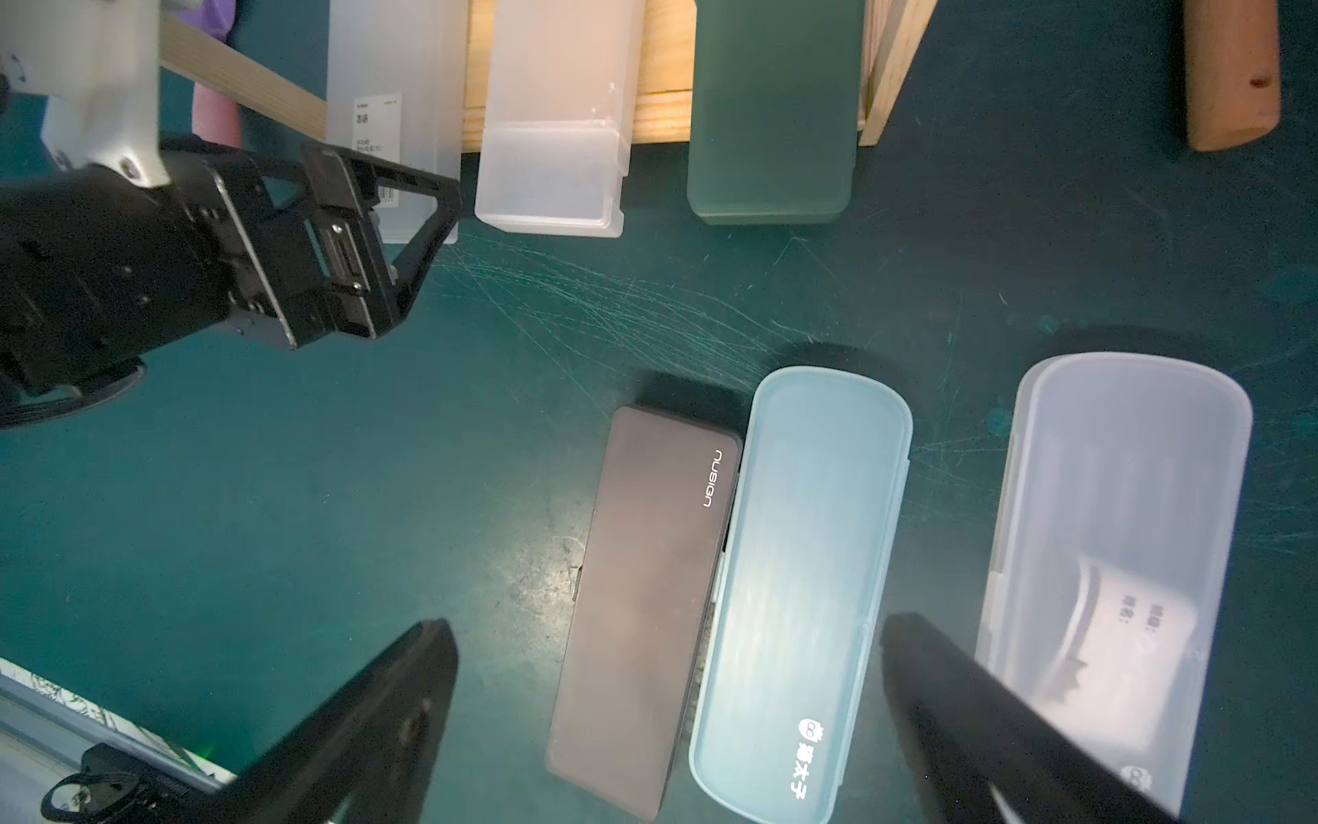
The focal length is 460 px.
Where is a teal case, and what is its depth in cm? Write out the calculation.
Pixel: (821, 485)
Edge pixels: (718, 580), (877, 613)
Span in pixels = sqrt((877 - 718)^2 + (613 - 580)^2) = 162 px
True span ≈ 7.6 cm
Distance = focal length * true span / span in pixels = 460 * 7.6 / 162 = 21.6 cm
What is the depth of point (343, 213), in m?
0.170
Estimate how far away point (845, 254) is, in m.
0.233
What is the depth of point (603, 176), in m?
0.215
